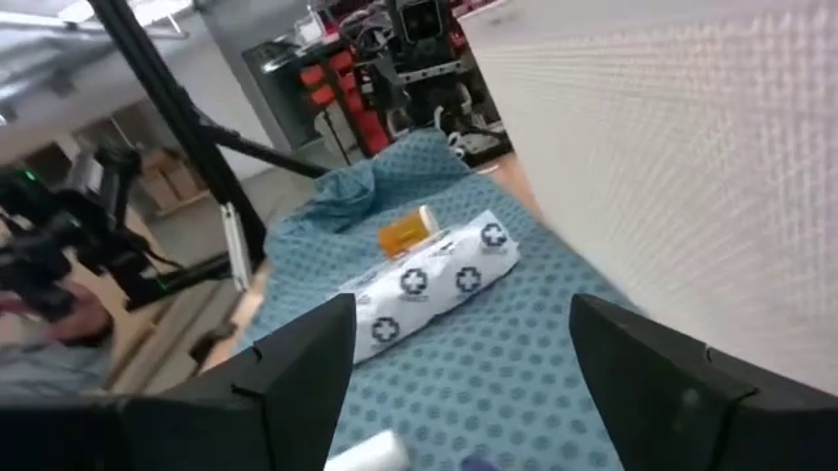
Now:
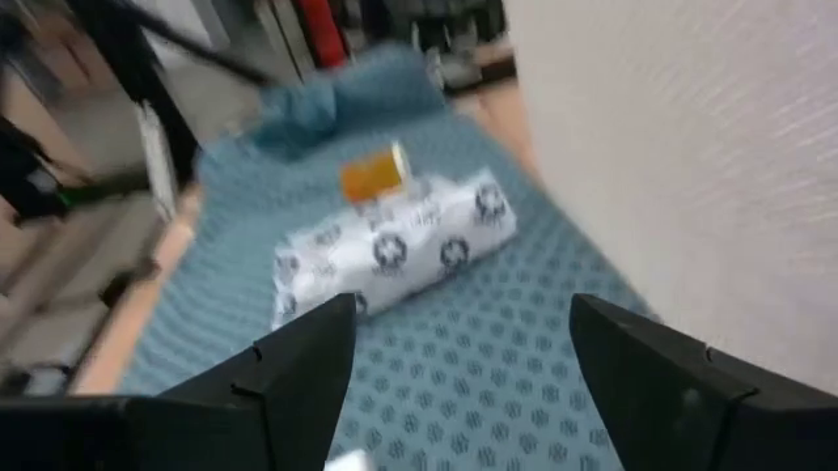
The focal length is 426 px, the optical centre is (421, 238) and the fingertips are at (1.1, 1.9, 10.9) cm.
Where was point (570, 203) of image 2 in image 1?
[569, 233]
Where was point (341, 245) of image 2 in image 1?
[375, 282]
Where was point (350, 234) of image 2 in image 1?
[382, 274]
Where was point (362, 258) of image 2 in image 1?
[391, 289]
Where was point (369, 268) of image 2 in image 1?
[397, 296]
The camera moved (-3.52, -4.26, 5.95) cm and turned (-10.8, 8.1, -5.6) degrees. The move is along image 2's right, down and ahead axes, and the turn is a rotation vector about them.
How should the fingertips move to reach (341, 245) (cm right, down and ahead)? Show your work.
Same point in image 1: (375, 282)
Lens distortion: small
With the camera's turn undone = (375, 282) rotated by (10.8, -8.1, 5.6) degrees = (312, 194)
Disparity in y = 194 − 245 = -51 px
Pixels from centre = 194 − 238 = -44 px
Depth = (focal length × move down − pixels from centre × move ahead) ÷ disparity = (426 × (-4.26) − (-44) × 5.95) ÷ (-51) = (-1814.76 − (-261.8)) ÷ (-51) = -1552.96 ÷ (-51) = 30.5 cm
Right of the camera = (x − centre x) × depth ÷ focal length = (341 − 421) × 30.5 ÷ 426 = -5.7 cm
Down from the camera = (y − centre y) × depth ÷ focal length = (245 − 238) × 30.5 ÷ 426 = 0.5 cm
Offset = (right, down, depth) − fingertips = (-5.7, 0.5, 30.5) − (1.1, 1.9, 10.9) = (-6.8, -1.4, 19.6) cm
Between the fingers? no
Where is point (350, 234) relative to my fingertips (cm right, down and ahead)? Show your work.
Same point in image 1: (382, 274)
Lens distortion: small
With the camera's turn undone = (382, 274) rotated by (10.8, -8.1, 5.6) degrees = (320, 186)
Disparity in y = 186 − 234 = -48 px
Pixels from centre = 186 − 238 = -52 px
Depth = (focal length × move down − pixels from centre × move ahead) ÷ disparity = (426 × (-4.26) − (-52) × 5.95) ÷ (-48) = (-1814.76 − (-309.4)) ÷ (-48) = -1505.36 ÷ (-48) = 31.4 cm
Right of the camera = (x − centre x) × depth ÷ focal length = (350 − 421) × 31.4 ÷ 426 = -5.2 cm
Down from the camera = (y − centre y) × depth ÷ focal length = (234 − 238) × 31.4 ÷ 426 = -0.3 cm
Offset = (right, down, depth) − fingertips = (-5.2, -0.3, 31.4) − (1.1, 1.9, 10.9) = (-6.3, -2.2, 20.5) cm
Between the fingers? no
